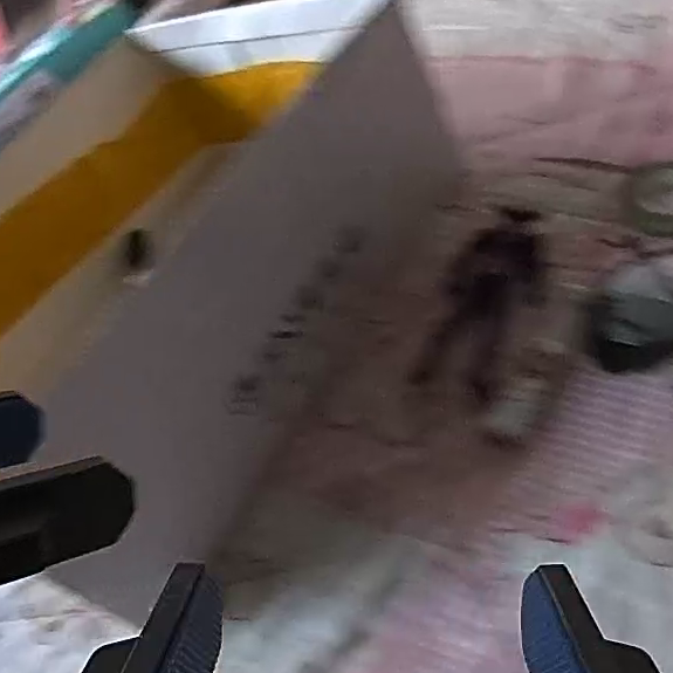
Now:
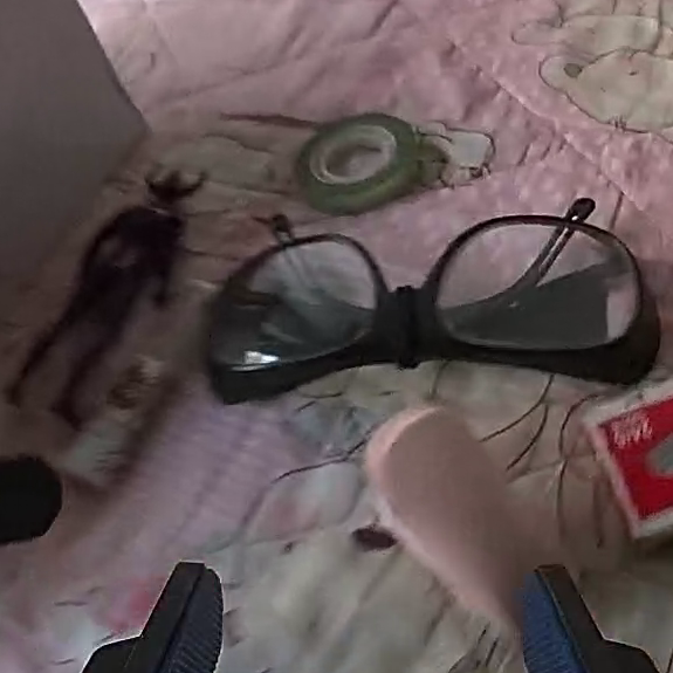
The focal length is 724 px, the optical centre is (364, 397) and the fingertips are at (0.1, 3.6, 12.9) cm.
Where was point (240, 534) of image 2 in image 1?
[651, 464]
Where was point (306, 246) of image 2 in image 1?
[659, 258]
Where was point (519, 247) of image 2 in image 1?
out of view
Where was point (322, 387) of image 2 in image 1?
out of view
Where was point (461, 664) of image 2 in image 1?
out of view
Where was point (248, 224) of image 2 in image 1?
[591, 243]
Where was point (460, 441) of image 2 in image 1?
out of view
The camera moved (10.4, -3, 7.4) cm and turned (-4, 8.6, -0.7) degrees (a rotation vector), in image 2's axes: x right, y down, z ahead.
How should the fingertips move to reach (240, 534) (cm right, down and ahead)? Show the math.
Match in image 1: (651, 464)
Lens distortion: too large to triangulate
Depth by eye ≈ 20.1 cm
Right of the camera = (x - centre x) · depth / focal length = (240 - 364) · 20.1 / 724 = -3.4 cm
Down from the camera = (y - centre y) · depth / focal length = (534 - 397) · 20.1 / 724 = 3.8 cm
Offset = (right, down, depth) - fingertips = (-3.4, 3.8, 20.1) - (0.1, 3.6, 12.9) = (-3.5, 0.2, 7.2) cm
Between the fingers? no
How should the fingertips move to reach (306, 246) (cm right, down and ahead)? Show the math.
Match in image 1: (659, 258)
Lens distortion: too large to triangulate
Depth by eye ≈ 25.0 cm
Right of the camera = (x - centre x) · depth / focal length = (306 - 364) · 25.0 / 724 = -2.0 cm
Down from the camera = (y - centre y) · depth / focal length = (246 - 397) · 25.0 / 724 = -5.2 cm
Offset = (right, down, depth) - fingertips = (-2.0, -5.2, 25.0) - (0.1, 3.6, 12.9) = (-2.1, -8.8, 12.1) cm
Between the fingers? no
